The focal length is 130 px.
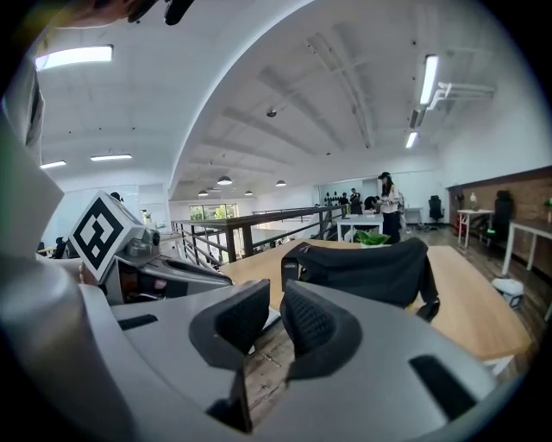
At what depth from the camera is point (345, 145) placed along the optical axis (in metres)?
4.840

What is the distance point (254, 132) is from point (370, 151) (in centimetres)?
478.1

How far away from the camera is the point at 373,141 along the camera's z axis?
393.0cm

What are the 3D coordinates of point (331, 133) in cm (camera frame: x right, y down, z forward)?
(191.9, -300.1, 395.0)

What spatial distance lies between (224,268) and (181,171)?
2.965 meters

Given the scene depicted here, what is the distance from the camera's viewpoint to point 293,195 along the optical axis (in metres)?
6.785

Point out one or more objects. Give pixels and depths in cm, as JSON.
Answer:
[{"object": "bag", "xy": [361, 268], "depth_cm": 32.9}]

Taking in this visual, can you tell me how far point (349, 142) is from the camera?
15.020 ft

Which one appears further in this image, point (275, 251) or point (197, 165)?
point (197, 165)

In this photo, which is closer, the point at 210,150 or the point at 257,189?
the point at 210,150

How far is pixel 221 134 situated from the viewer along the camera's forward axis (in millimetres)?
3561

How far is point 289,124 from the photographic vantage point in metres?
3.594

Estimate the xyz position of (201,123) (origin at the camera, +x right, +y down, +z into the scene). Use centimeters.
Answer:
(-87.6, -109.5, 117.8)

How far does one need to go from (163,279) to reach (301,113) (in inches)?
168.04

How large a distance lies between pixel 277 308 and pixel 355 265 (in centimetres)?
27.4

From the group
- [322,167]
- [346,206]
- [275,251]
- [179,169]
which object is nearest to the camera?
[275,251]

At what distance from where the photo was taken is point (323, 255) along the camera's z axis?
395 mm

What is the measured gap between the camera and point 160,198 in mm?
3735
